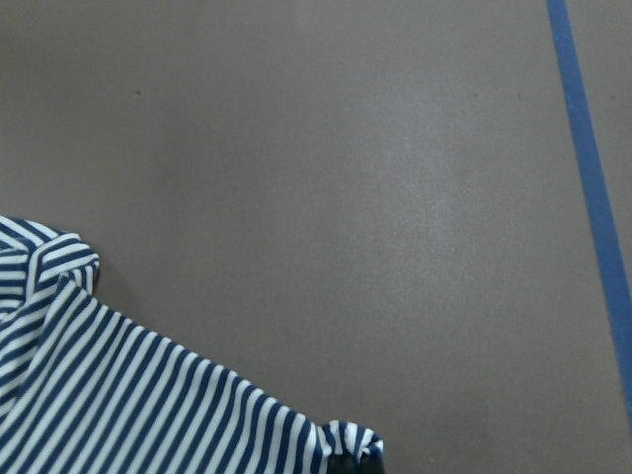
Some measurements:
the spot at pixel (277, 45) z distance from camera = 24.3cm
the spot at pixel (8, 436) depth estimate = 16.1cm
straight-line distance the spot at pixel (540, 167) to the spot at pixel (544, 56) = 6.8cm
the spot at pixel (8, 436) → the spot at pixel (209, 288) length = 8.6cm
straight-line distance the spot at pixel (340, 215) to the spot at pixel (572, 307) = 10.0cm
